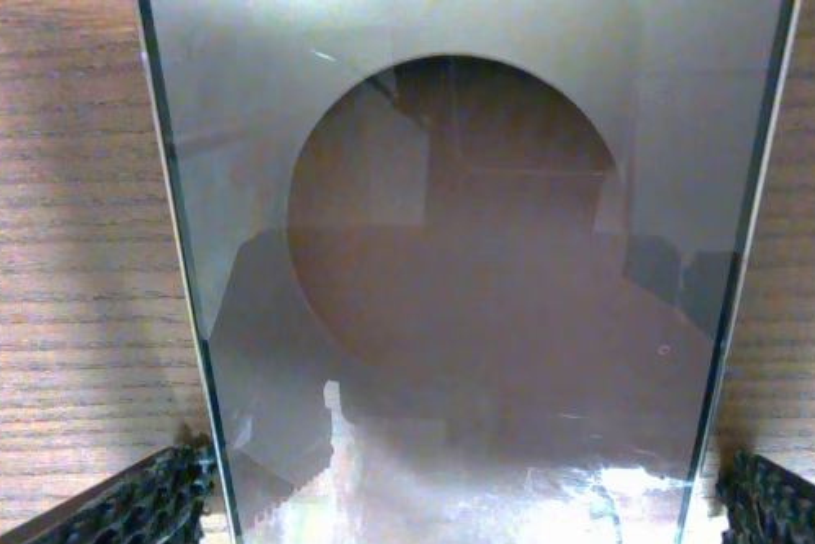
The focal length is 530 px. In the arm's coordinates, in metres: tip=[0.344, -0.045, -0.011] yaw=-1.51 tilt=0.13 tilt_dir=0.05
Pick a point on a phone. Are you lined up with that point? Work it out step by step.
Phone: pixel (458, 327)
Going straight down, the gripper lands at: (471, 482)
Error right in the image ≈ -0.002 m
Error up in the image ≈ 0.033 m
Image right, in the arm's axes = (cos(yaw), sin(yaw)) = (cos(-1.51), sin(-1.51)) = (0.061, -0.998)
Image up, in the arm's axes = (-sin(yaw), cos(yaw)) = (0.998, 0.061)
Move = error right * image right + error up * image up = -0.002 * (0.061, -0.998) + 0.033 * (0.998, 0.061) = (0.033, 0.004) m
New position = tip + move = (0.344, -0.045) + (0.033, 0.004) = (0.377, -0.041) m
Length of the move = sqrt(0.033^2 + 0.004^2) = 0.033 m
Lined up (within 0.02 m)? 0.033 >= 0.02, so no
